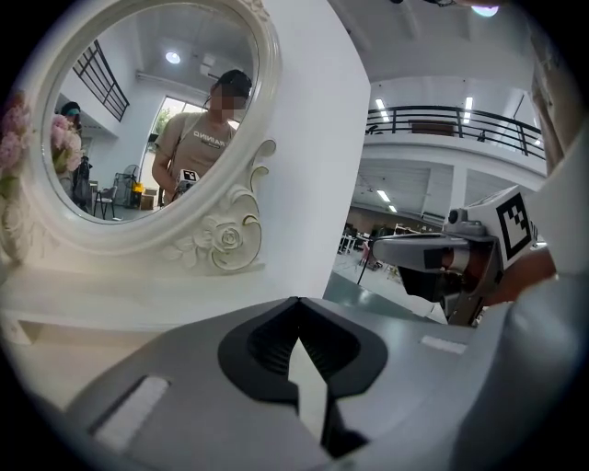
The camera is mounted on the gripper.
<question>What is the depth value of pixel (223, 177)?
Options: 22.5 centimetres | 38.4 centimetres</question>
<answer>22.5 centimetres</answer>
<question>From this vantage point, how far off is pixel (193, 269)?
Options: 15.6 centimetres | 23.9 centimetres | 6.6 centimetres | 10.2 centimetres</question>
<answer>23.9 centimetres</answer>
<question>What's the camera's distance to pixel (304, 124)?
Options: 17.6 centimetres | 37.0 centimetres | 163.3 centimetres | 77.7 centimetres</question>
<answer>37.0 centimetres</answer>
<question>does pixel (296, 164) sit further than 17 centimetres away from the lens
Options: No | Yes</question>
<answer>Yes</answer>
